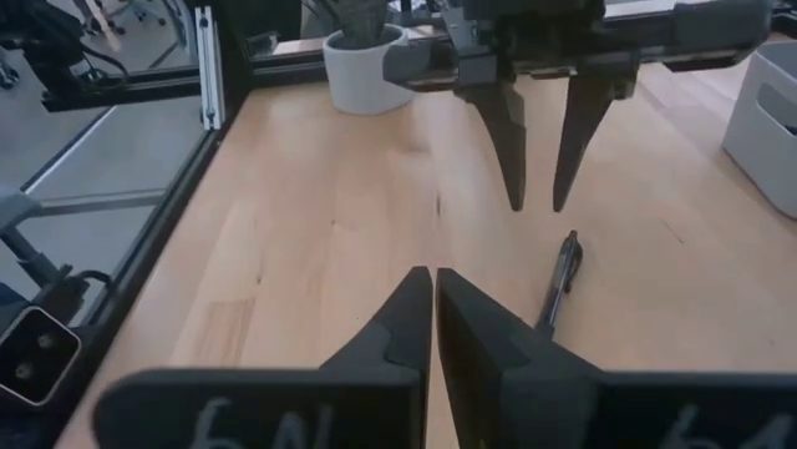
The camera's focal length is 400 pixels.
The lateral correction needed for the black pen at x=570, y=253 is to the right.
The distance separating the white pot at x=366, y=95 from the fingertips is thirty-nine centimetres.
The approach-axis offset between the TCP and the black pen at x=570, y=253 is sixteen centimetres.
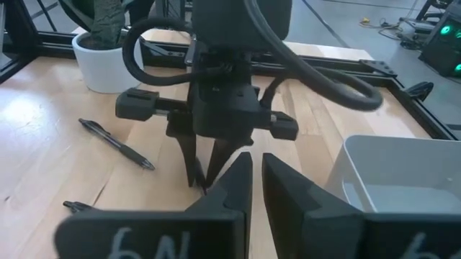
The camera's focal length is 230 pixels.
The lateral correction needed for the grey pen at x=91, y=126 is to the left.
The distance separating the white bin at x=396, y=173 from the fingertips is twenty-seven centimetres.
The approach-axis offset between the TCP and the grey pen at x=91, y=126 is twenty centimetres.
